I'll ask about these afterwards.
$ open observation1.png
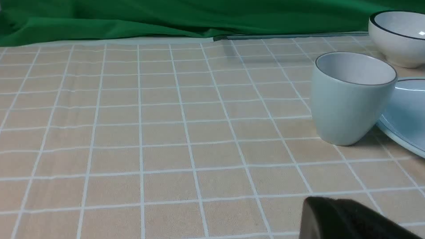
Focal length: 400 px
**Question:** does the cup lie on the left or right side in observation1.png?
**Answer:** right

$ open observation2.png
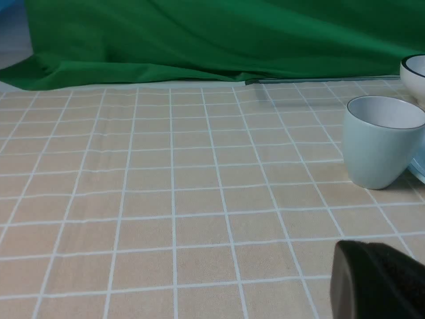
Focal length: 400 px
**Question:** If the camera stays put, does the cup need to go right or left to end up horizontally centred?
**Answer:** left

